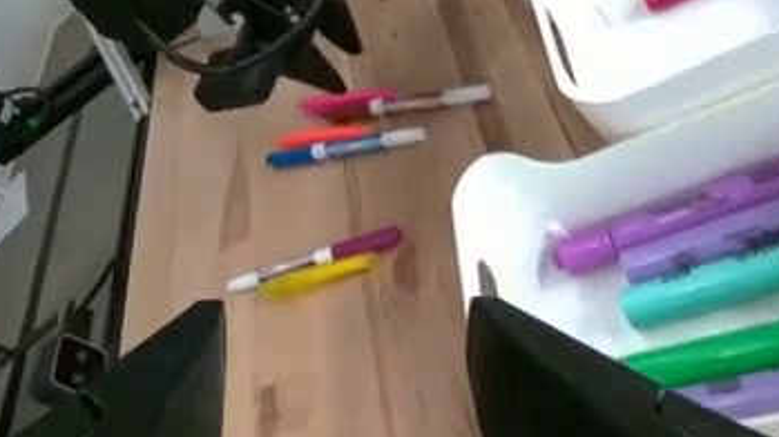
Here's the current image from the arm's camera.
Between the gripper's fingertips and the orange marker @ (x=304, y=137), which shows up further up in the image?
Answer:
In the image, the orange marker @ (x=304, y=137) appears further up.
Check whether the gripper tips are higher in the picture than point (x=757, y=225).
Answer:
No.
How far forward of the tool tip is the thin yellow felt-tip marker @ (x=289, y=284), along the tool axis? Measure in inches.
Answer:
12.5 inches.
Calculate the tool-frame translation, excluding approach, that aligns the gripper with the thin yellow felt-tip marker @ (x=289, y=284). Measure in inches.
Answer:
Go 0.4 inches to the left and 6.1 inches down.
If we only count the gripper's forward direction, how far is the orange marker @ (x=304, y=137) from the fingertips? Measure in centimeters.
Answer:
42.5 centimeters from the fingertips.
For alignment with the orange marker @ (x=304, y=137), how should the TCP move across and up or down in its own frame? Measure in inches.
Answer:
Aligning the claw with the orange marker @ (x=304, y=137) in the end effector's frame takes 0.1 inches to the right and 3.5 inches down.
